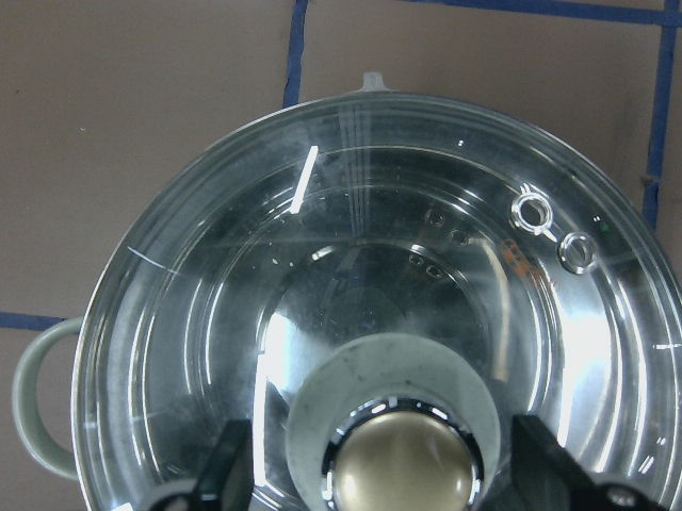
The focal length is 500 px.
What's the distance to the surface at (439, 139) from the camera position? I need it in inches. Digits only.
Answer: 7.6
What's the distance to the surface at (385, 291) from the camera position? I need it in inches. Digits only.
Answer: 8.7
What's the distance to the surface at (126, 450) from the camera position? I need it in inches. Digits only.
Answer: 7.6
